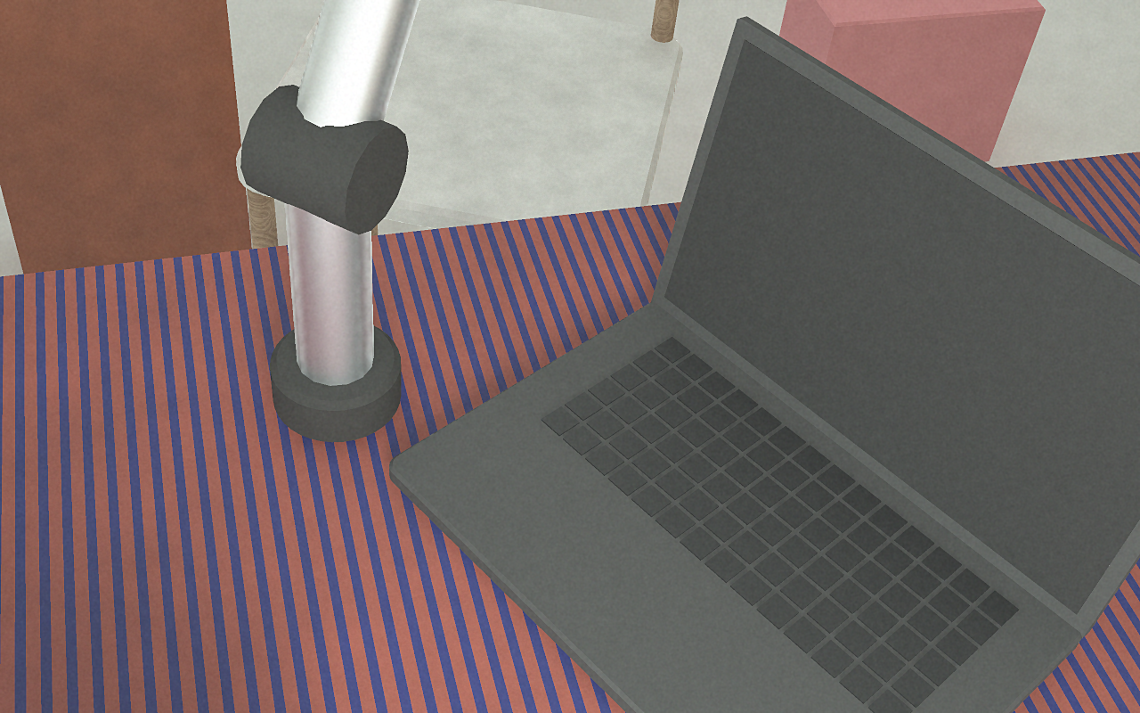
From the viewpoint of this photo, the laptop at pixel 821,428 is 83 cm away.
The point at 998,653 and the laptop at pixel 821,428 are 17 cm apart.
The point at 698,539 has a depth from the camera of 77 cm.
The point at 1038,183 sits 104 cm from the camera.
